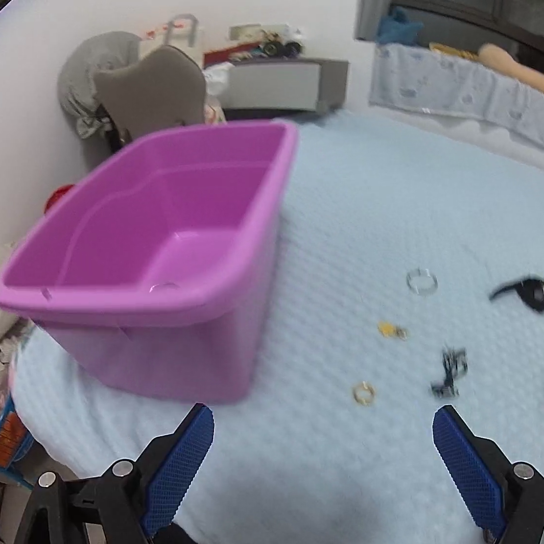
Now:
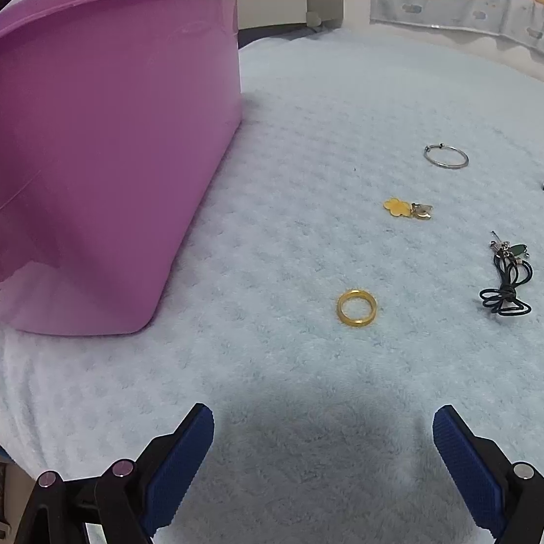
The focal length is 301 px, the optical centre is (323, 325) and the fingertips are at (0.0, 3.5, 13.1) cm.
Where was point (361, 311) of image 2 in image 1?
[366, 395]
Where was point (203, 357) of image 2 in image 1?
[283, 420]
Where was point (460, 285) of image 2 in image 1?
[420, 380]
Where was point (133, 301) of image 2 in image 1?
[234, 382]
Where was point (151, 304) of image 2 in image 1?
[244, 385]
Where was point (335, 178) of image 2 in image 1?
[349, 306]
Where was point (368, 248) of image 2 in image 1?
[370, 358]
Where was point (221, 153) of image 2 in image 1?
[271, 274]
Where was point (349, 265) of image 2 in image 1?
[359, 368]
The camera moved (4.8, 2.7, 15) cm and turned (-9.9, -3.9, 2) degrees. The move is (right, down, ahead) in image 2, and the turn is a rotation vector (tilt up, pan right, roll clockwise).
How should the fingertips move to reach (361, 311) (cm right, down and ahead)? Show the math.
In image 1: (366, 395)
Lens distortion: too large to triangulate
Estimated depth ~ 16.7 cm
Right of the camera = (x - centre x) * depth / focal length = (361 - 323) * 16.7 / 301 = 2.1 cm
Down from the camera = (y - centre y) * depth / focal length = (311 - 325) * 16.7 / 301 = -0.8 cm
From the fingertips = (right, down, depth) - fingertips = (2.1, -0.8, 16.7) - (0.0, 3.5, 13.1) = (2.1, -4.3, 3.6) cm
Would the fingertips close on that exact spot? no
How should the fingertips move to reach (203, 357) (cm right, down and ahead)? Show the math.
In image 1: (283, 420)
Lens distortion: small
With the camera's turn undone = (283, 420) rotated by (9.9, 3.9, -2) degrees = (307, 366)
Disparity in x = 307 - 203 = 104 px
Pixels from centre = 307 - 323 = -16 px
Depth = (focal length * move right - pixels from centre * move ahead) / disparity = (301 * 4.8 - (-16) * 15) / 104 = (1444.8 - (-240)) / 104 = 1684.8 / 104 = 16.2 cm
Right of the camera ~ -6.9 cm
Down from the camera ~ 1.8 cm
From the fingertips = (right, down, depth) - fingertips = (-6.9, 1.8, 16.2) - (0.0, 3.5, 13.1) = (-6.9, -1.7, 3.1) cm
Would the fingertips close on that exact spot? no
